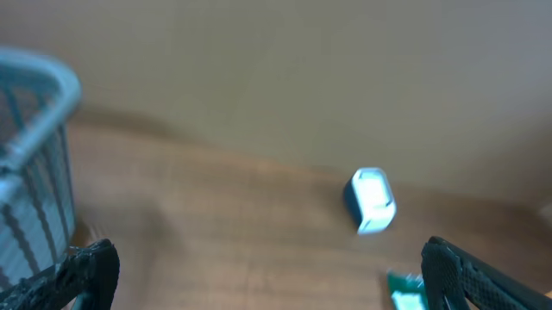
In this picture, how far from the camera is the grey slotted basket seen at (39, 82) in cm?
29.0
vertical distance from gripper axis to the grey slotted basket seen at (39, 82) (end-effector frame) in cm?
up by 1.4
Which way should I jog the tool to line it up with the grey slotted basket seen at (39, 82), left or right?
left
